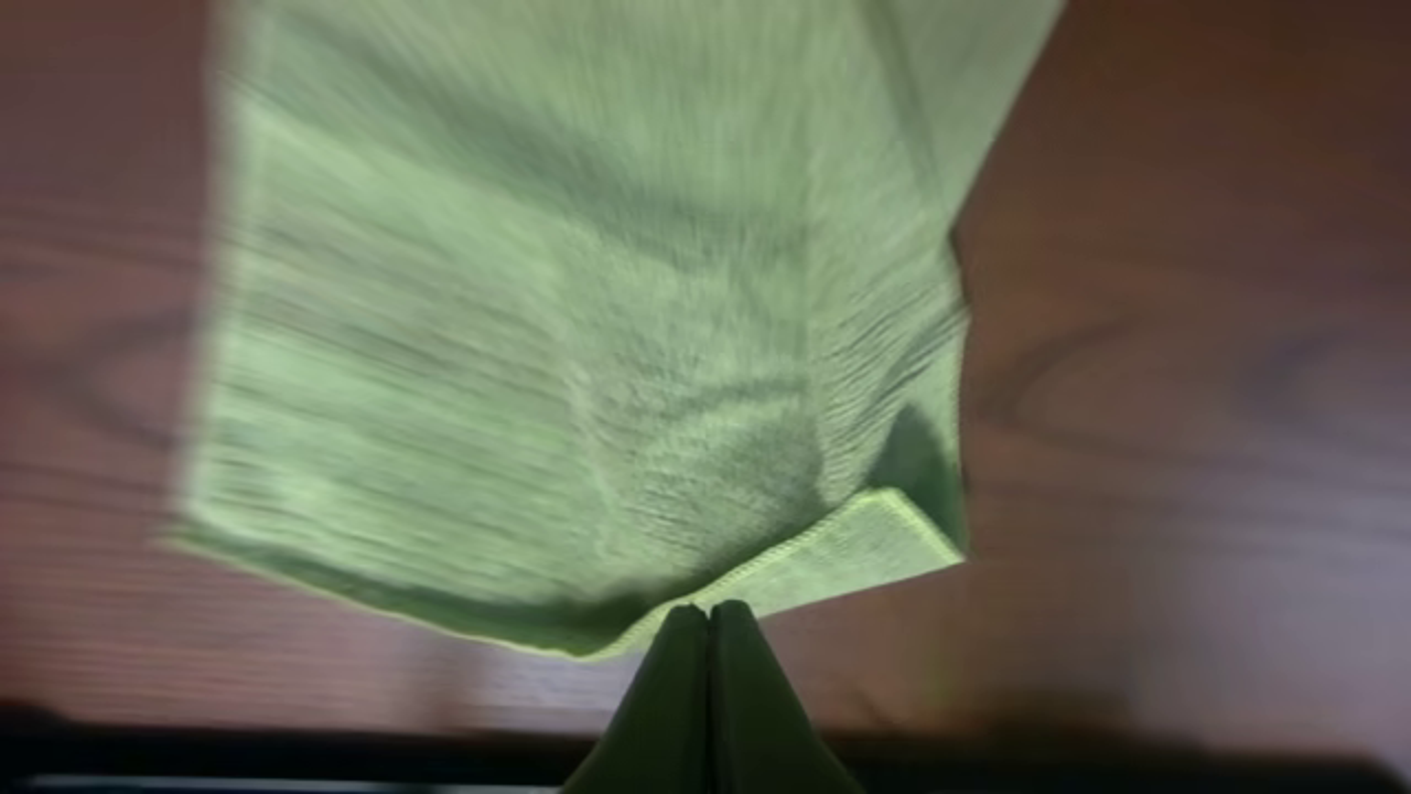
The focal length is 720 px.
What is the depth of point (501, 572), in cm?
28.6
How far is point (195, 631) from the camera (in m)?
0.300
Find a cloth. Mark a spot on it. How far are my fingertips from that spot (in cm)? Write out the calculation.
Where the fingertips would meet: pixel (697, 656), depth ≈ 9.5 cm
Cloth: pixel (574, 331), depth ≈ 25.2 cm
Ahead = object depth − fingertip depth = 25.2 − 9.5 = 15.7 cm
Right of the fingertips ≈ -4.4 cm
Down from the fingertips ≈ -5.7 cm
Total distance = √(ahead² + right² + down²) = √(15.7² + (-4.4)² + (-5.7)²) = 17.3 cm
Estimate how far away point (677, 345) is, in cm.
25.3
